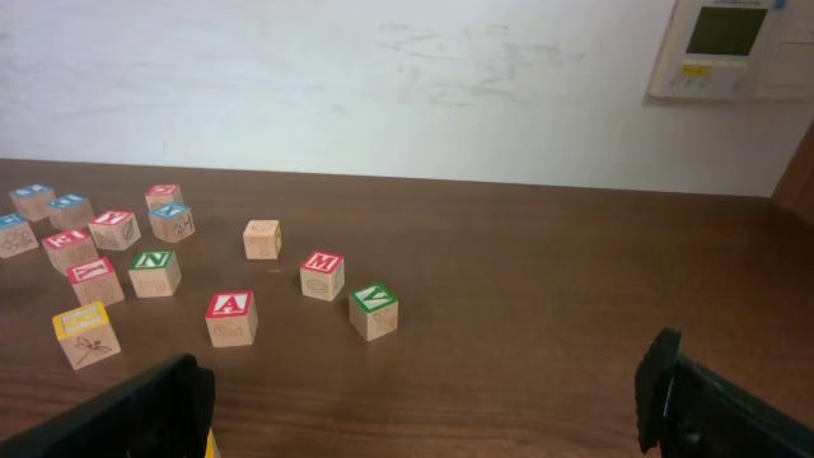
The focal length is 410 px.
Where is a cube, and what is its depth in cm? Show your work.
Position in the image: (85, 336)
Opposite edges: (75, 309), (96, 361)
Size in the image = √((96 − 75)² + (361 − 309)²) = 56 px
Real size ≈ 4.1 cm
Depth = focal length × real size ÷ size in the image = 410 × 4.1 ÷ 56 = 30.0 cm
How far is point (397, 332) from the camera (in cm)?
34.3
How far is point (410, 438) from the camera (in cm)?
26.3
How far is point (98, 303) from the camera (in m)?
0.311
